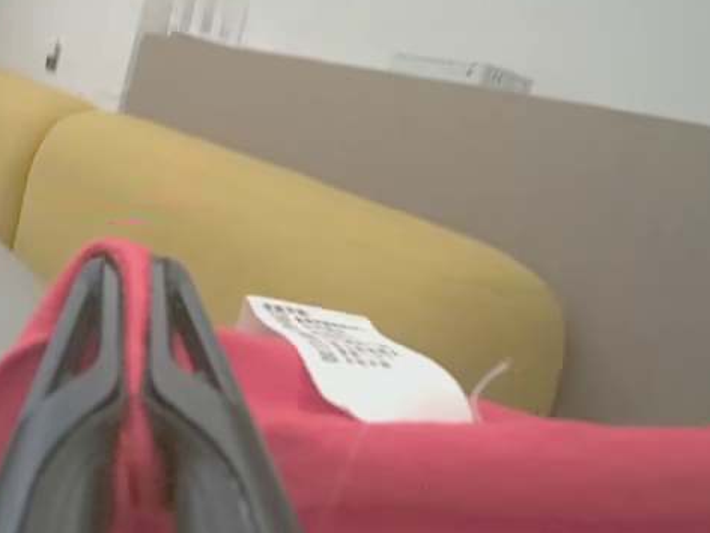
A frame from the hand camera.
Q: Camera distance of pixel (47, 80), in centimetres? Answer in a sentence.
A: From the lens, pixel (47, 80) is about 221.4 cm away.
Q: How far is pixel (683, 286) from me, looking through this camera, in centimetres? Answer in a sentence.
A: The z-distance from the camera to pixel (683, 286) is 100.2 cm.
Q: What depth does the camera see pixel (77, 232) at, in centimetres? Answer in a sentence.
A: Seen from the camera, pixel (77, 232) lies at a depth of 136.9 cm.
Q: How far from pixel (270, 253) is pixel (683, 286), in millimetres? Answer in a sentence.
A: The segment joining pixel (683, 286) and pixel (270, 253) has a length of 485 mm.
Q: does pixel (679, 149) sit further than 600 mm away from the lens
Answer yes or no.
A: yes
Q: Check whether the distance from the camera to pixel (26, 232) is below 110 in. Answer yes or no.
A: yes
